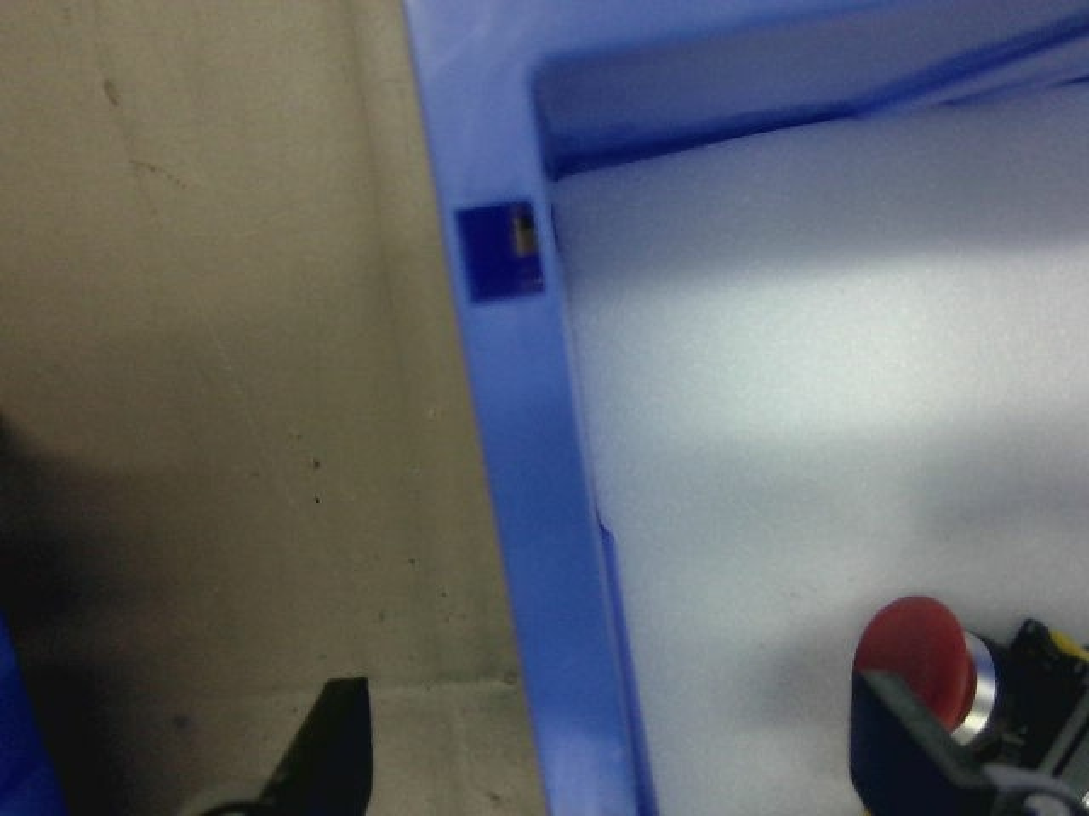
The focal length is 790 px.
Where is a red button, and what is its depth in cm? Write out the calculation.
Pixel: (914, 651)
Edge pixels: (872, 620), (974, 685)
Size in the image = √((974 − 872)² + (685 − 620)²) = 121 px
Real size ≈ 3.2 cm
Distance = focal length × real size / size in the image = 790 × 3.2 / 121 = 20.9 cm
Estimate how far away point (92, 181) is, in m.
0.21
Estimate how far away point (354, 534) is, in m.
0.23
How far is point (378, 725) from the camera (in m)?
0.25
